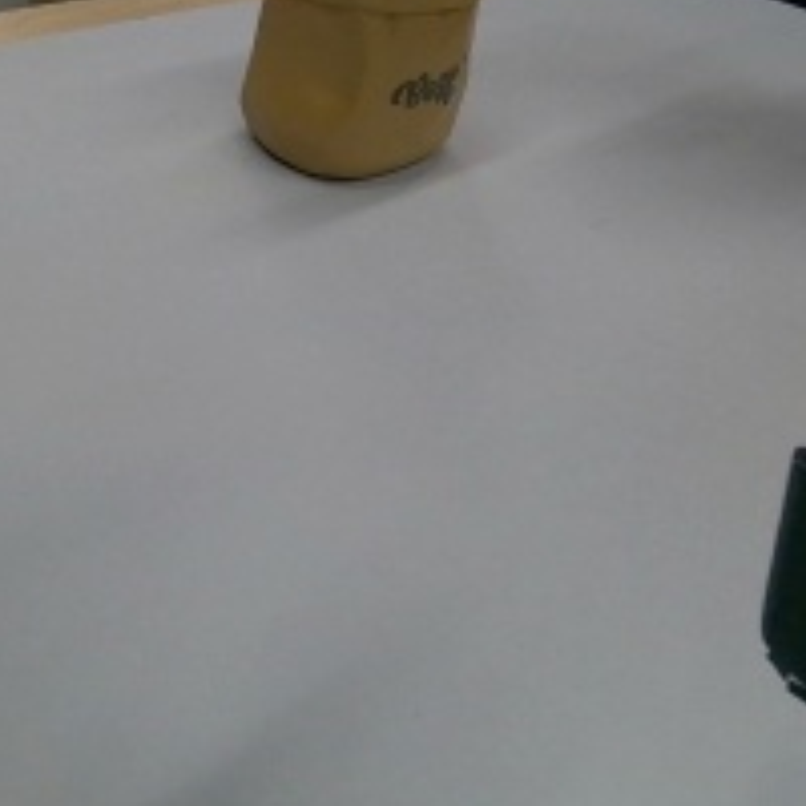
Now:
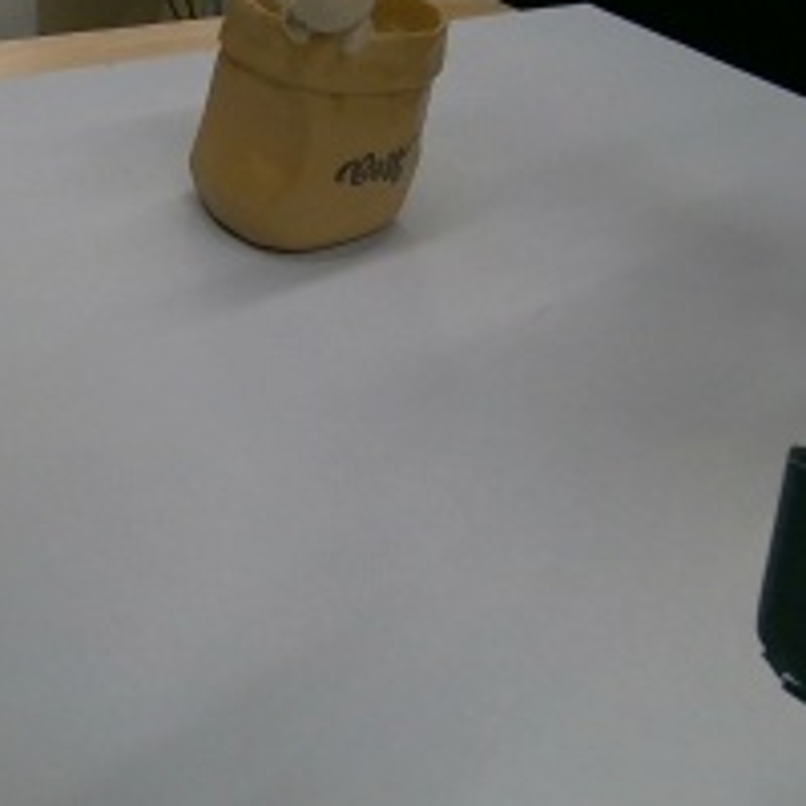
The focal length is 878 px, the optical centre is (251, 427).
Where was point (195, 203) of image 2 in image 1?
[247, 139]
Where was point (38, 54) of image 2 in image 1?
[64, 16]
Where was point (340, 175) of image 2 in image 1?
[396, 97]
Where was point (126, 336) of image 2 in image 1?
[200, 265]
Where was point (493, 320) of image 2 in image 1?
[555, 234]
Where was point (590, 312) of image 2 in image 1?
[648, 222]
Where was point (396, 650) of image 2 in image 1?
[509, 536]
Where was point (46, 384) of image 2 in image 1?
[129, 313]
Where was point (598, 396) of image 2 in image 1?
[668, 299]
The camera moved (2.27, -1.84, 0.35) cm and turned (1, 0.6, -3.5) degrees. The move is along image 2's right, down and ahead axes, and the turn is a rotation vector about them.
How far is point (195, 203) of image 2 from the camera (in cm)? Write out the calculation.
In image 1: (247, 139)
Lens distortion: small
With the camera's turn undone = (247, 139) rotated by (-1, -0.6, 3.5) degrees = (255, 156)
Parallax in x = 255 - 195 = 60 px
Pixels from centre = 255 - 251 = 4 px
Depth = (focal length * move right - pixels from centre * move ahead) / parallax = (878 * 2.27 - 4 * 0.35) / 60 = (1993.06 - 1.4) / 60 = 1991.66 / 60 = 33.2 cm
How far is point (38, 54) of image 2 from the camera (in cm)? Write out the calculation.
In image 1: (64, 16)
Lens distortion: small
With the camera's turn undone = (64, 16) rotated by (-1, -0.6, 3.5) degrees = (81, 23)
Parallax in x = 81 - 38 = 43 px
Pixels from centre = 81 - 251 = -170 px
Depth = (focal length * move right - pixels from centre * move ahead) / parallax = (878 * 2.27 - (-170) * 0.35) / 43 = (1993.06 - (-59.5)) / 43 = 2052.56 / 43 = 47.7 cm
